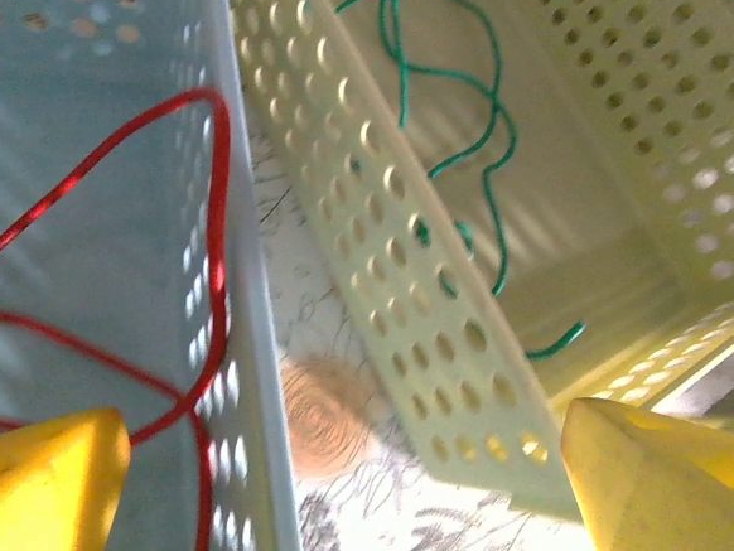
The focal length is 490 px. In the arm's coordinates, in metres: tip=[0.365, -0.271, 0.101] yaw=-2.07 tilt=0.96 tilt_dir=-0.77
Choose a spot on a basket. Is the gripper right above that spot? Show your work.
Basket: pixel (54, 43)
Going straight down, the gripper lands at: (259, 454)
Gap right in the image ≈ -0.087 m
Gap up in the image ≈ 0.135 m
Image right, in the arm's axes = (cos(yaw), sin(yaw)) = (cos(-2.07), sin(-2.07)) = (-0.479, -0.878)
Image up, in the arm's axes = (-sin(yaw), cos(yaw)) = (0.878, -0.479)
Move = gap right × image right + gap up × image up = -0.087 × (-0.479, -0.878) + 0.135 × (0.878, -0.479) = (0.160, 0.012) m
New position = tip + move = (0.365, -0.271) + (0.160, 0.012) = (0.525, -0.259) m
Distance to move = √(0.160² + 0.012²) = 0.160 m
Lined up (within 0.02 m)? 0.160 ≥ 0.02, so no
